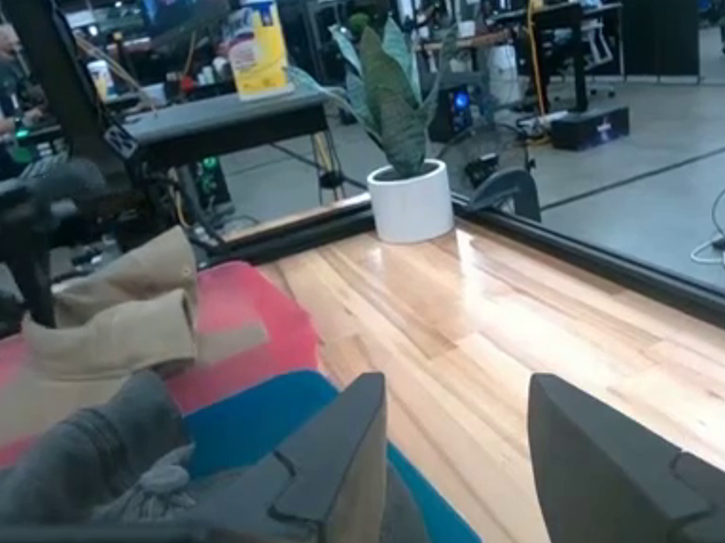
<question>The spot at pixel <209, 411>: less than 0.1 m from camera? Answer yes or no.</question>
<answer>No</answer>
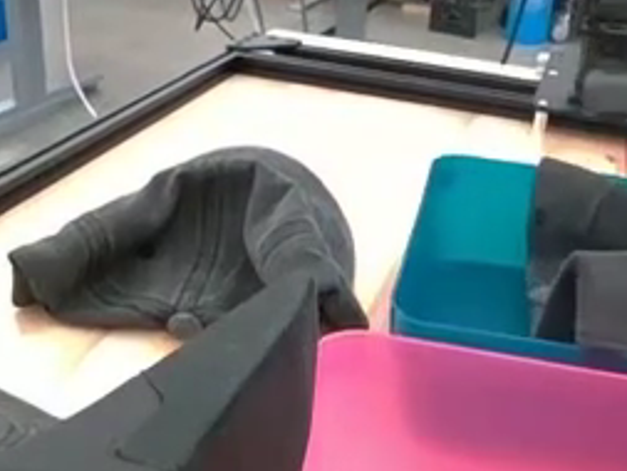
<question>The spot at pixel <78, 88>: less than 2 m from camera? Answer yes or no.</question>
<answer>No</answer>
